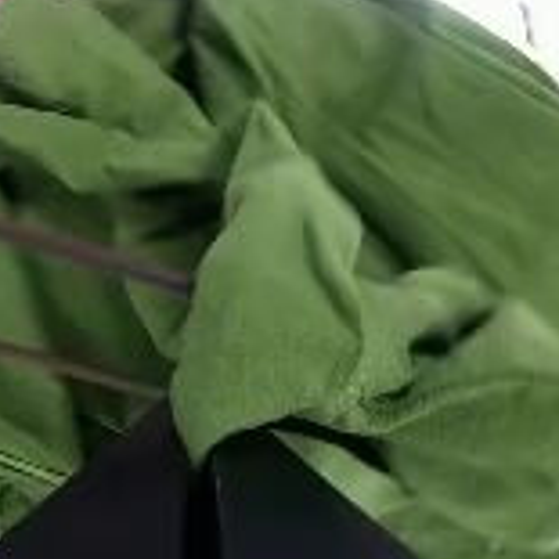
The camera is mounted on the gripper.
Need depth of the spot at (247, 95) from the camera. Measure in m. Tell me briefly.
The range from the camera to the spot at (247, 95) is 0.449 m.
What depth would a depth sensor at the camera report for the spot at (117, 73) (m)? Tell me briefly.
From where the picture was taken, the spot at (117, 73) is about 0.412 m away.
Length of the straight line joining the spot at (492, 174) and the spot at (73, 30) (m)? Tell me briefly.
The distance from the spot at (492, 174) to the spot at (73, 30) is 0.215 m.
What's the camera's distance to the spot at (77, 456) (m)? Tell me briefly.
The spot at (77, 456) sits 0.383 m from the camera.
